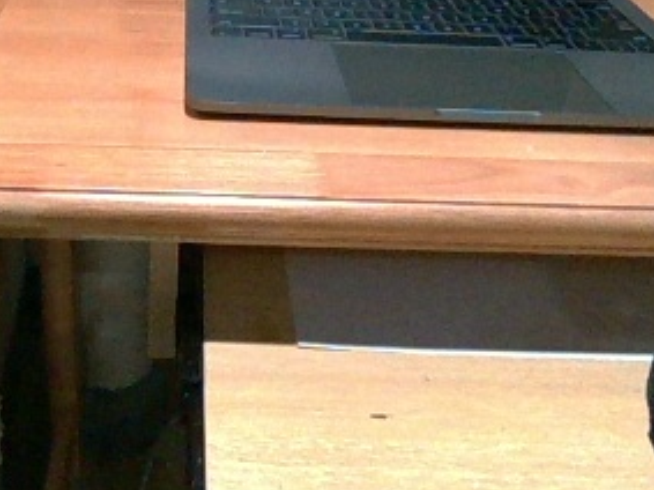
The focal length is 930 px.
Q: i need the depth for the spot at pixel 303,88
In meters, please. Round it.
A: about 0.46 meters
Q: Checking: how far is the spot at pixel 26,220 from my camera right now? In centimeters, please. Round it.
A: about 37 centimeters
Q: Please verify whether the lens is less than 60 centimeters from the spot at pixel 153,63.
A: yes
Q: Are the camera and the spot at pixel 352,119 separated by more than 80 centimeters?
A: no
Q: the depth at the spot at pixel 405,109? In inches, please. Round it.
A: about 18 inches
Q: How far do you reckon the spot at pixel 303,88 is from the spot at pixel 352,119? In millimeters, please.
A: about 29 millimeters
